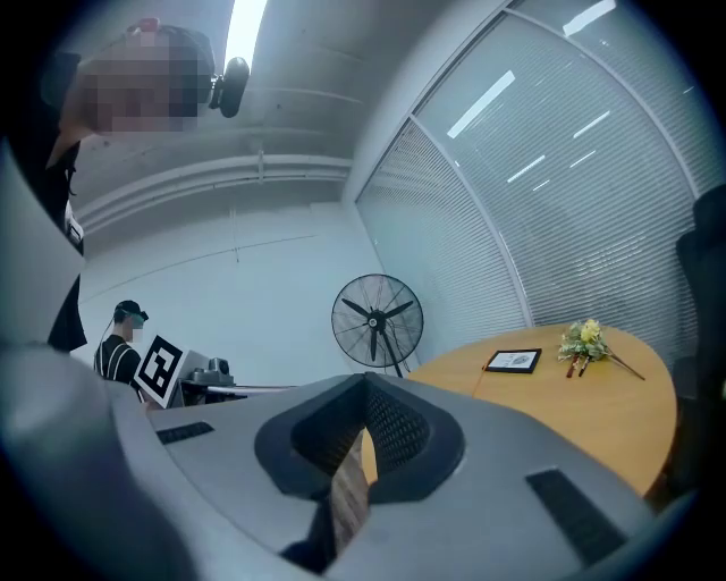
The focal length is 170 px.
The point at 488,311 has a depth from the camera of 95.0 centimeters.
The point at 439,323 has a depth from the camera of 131.5 centimeters.
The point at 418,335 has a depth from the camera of 127.8 centimeters.
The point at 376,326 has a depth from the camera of 138.1 centimeters.
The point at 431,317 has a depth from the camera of 137.4 centimeters.
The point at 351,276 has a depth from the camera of 181.3 centimeters.
